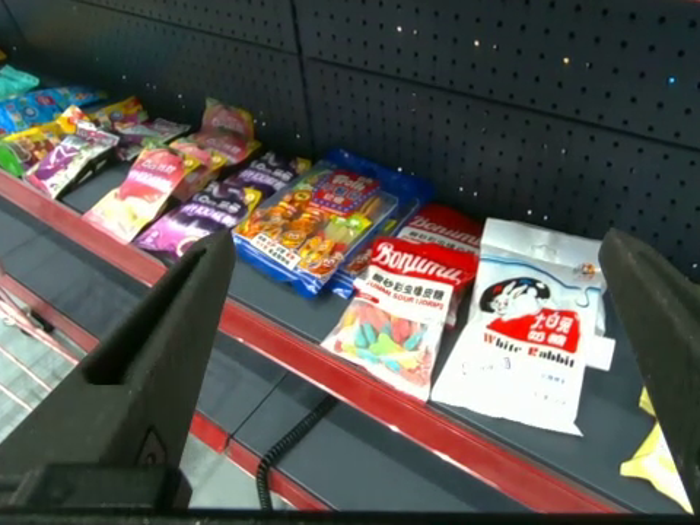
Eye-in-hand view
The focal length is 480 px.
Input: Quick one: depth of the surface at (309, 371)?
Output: 539 mm
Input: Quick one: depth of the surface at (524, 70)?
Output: 508 mm
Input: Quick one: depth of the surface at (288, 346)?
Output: 550 mm
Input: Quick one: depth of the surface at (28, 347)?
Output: 1185 mm
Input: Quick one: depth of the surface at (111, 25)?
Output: 891 mm
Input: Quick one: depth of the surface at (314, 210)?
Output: 637 mm
